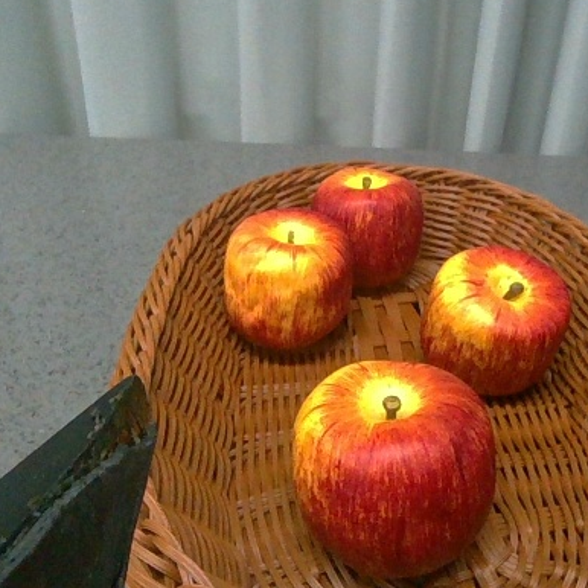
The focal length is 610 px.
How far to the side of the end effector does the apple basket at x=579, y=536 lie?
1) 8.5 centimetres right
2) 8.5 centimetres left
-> 1
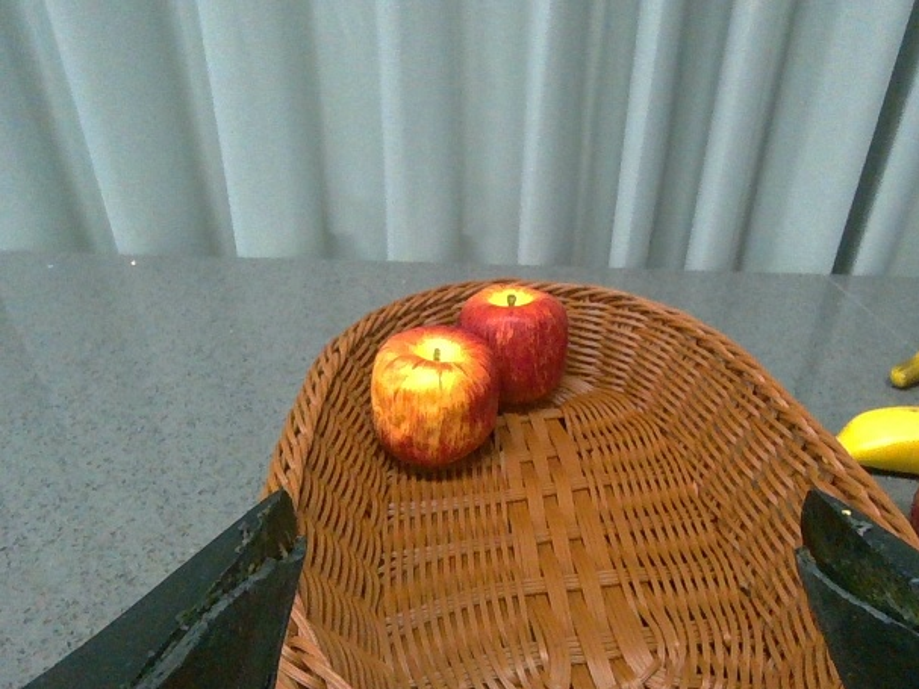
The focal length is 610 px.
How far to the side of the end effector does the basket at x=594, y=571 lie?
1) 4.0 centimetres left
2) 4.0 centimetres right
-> 2
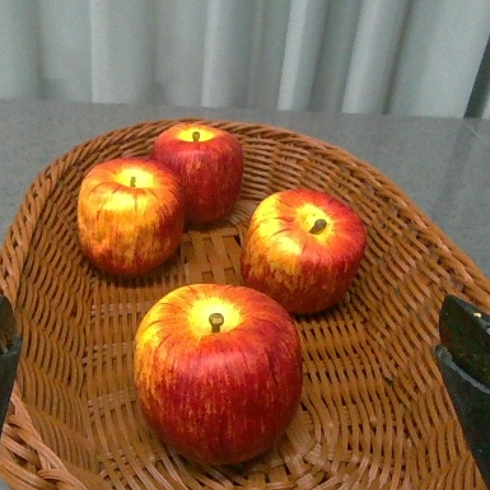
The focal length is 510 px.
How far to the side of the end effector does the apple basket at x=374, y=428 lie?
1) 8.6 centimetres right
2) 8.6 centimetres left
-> 1
